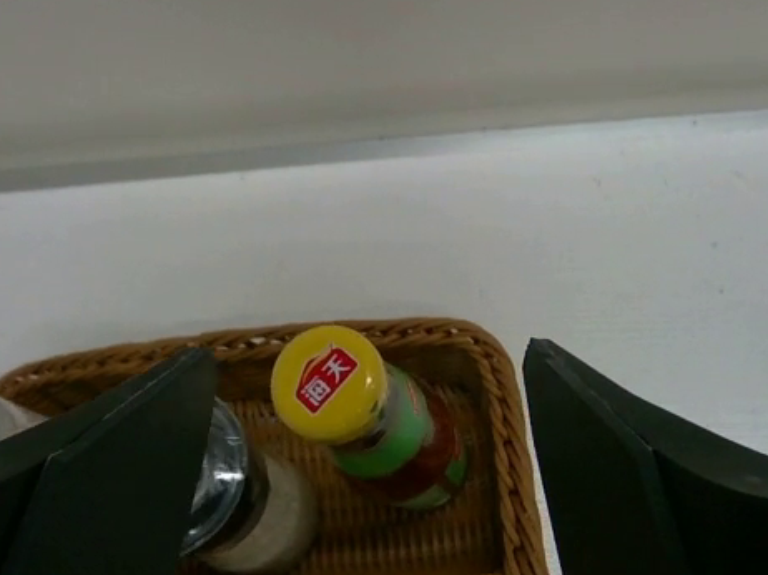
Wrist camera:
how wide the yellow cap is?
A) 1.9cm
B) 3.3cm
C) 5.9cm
B) 3.3cm
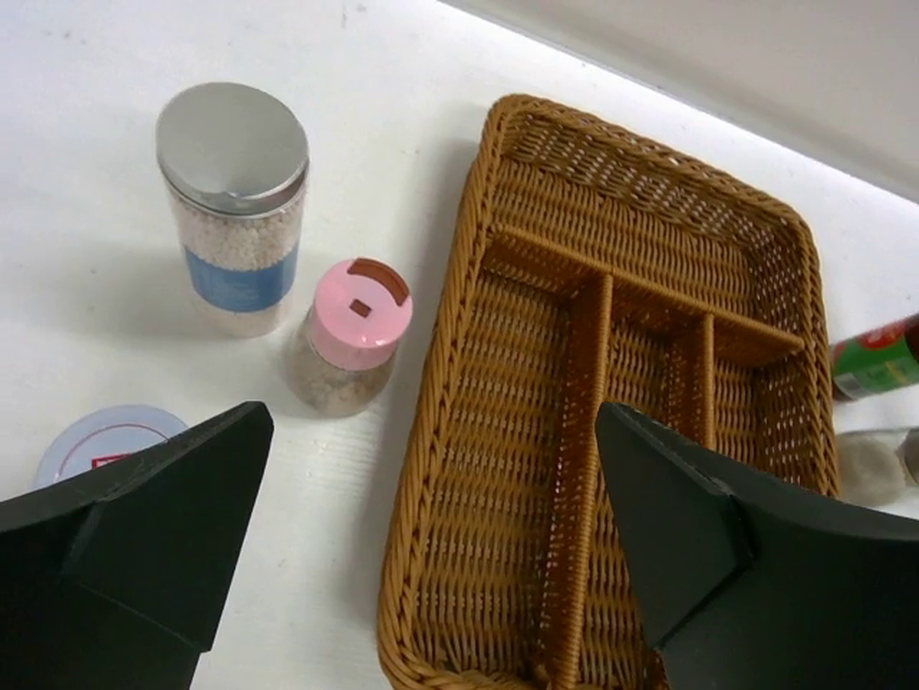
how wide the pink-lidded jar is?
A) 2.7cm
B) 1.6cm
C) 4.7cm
C) 4.7cm
